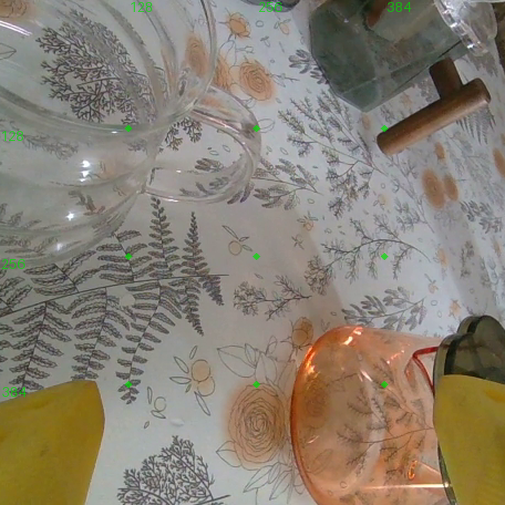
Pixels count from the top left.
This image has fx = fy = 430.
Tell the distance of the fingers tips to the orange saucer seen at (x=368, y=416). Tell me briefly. 203 millimetres.
